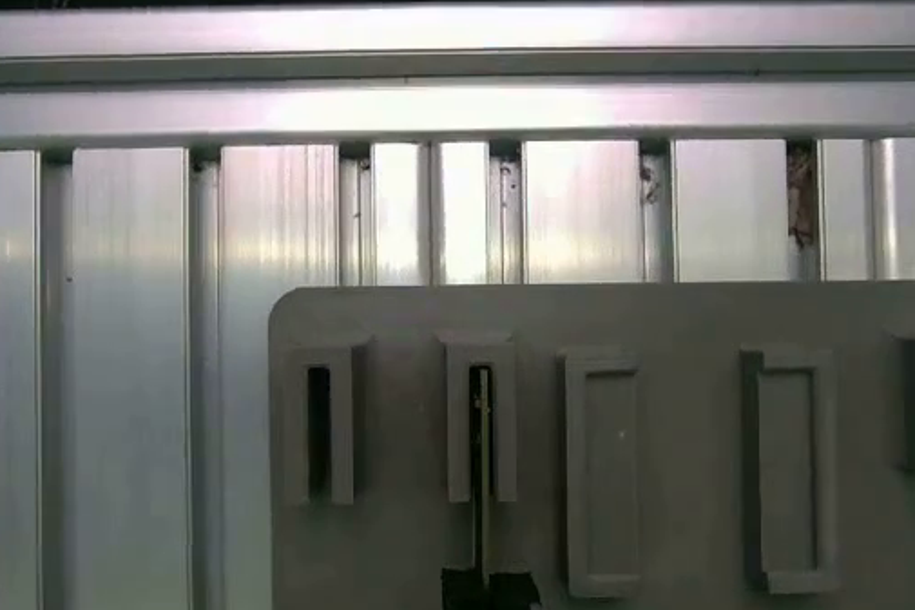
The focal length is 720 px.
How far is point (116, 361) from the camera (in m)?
0.19
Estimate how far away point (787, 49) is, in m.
0.19
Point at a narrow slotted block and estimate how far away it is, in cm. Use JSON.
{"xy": [789, 384], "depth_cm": 17.2}
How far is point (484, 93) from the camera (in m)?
0.19
